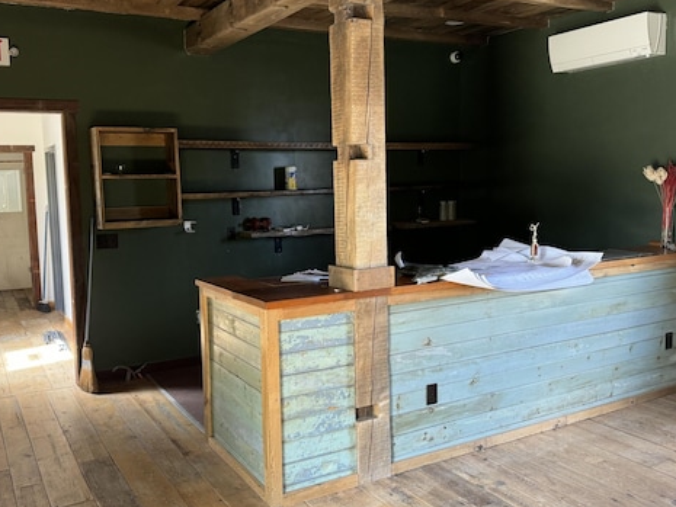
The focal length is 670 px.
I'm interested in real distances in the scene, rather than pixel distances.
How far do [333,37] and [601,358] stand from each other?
7.97 ft

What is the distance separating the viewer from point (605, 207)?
199 inches

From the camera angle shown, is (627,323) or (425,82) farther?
(425,82)

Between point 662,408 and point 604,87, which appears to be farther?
point 604,87

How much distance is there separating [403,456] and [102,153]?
2940 millimetres

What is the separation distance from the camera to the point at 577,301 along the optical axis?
3.84 m

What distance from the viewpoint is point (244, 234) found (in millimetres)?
5118

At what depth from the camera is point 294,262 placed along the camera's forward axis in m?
5.48

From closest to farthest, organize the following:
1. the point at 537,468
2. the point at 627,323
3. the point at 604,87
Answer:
the point at 537,468
the point at 627,323
the point at 604,87

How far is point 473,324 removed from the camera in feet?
11.3

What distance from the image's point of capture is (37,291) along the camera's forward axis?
7.82m

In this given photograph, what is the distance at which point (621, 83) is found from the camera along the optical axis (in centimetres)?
481

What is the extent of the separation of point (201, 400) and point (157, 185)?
1613mm

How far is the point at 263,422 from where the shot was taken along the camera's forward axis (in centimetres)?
296

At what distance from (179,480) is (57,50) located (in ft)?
9.80

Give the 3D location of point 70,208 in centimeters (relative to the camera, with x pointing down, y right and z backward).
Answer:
(-31, -185, -460)

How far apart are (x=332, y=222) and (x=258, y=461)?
2766 millimetres

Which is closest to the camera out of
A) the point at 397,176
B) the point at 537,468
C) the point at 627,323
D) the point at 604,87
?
the point at 537,468

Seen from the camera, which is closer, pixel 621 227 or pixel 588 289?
pixel 588 289

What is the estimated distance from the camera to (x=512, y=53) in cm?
564

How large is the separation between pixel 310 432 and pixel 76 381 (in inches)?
96.3

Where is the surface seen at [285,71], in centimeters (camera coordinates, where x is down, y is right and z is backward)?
(-144, -42, -529)

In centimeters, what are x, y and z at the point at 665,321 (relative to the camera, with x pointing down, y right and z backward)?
(43, 208, -430)
